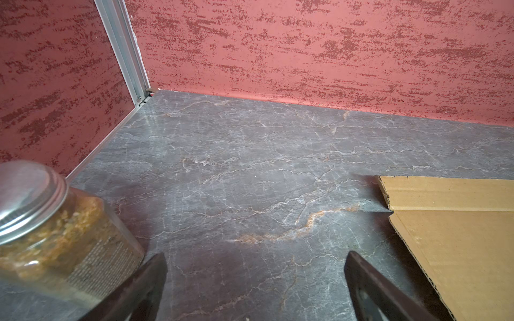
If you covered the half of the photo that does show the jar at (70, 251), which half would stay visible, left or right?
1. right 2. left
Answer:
1. right
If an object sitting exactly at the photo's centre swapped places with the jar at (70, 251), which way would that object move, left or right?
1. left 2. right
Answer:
1. left
